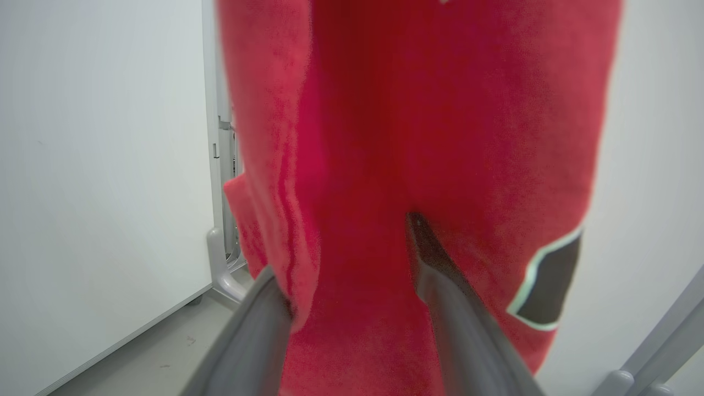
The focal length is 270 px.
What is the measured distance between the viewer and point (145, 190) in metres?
0.50

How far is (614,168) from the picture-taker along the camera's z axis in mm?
411

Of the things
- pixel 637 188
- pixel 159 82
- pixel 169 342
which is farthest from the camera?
pixel 169 342

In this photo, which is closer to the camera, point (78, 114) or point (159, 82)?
point (78, 114)

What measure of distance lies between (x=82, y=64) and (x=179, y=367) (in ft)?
2.05

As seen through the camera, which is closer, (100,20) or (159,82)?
(100,20)

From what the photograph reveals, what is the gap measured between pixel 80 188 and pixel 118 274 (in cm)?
18.9

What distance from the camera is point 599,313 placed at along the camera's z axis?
47.5 cm

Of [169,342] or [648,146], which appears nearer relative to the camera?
[648,146]

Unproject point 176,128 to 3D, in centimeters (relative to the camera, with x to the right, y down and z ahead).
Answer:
(-34.4, -13.5, 52.2)

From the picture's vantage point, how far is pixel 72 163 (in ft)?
1.28

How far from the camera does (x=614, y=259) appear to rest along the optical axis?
17.50 inches

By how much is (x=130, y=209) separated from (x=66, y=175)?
0.385 ft

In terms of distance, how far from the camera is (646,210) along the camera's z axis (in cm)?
40.8

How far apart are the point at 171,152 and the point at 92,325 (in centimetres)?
35.8

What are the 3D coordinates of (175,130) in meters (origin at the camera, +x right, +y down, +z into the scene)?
(-0.345, -0.132, 0.521)

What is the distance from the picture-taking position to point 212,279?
724 mm

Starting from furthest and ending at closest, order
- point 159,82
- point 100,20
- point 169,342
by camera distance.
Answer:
point 169,342 > point 159,82 > point 100,20

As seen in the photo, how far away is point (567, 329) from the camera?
50.6cm

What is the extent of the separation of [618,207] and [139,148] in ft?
2.71

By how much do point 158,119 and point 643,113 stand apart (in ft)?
2.62

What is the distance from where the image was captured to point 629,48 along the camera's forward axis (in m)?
0.36

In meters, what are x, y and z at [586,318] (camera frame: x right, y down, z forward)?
(0.442, 0.228, 0.488)
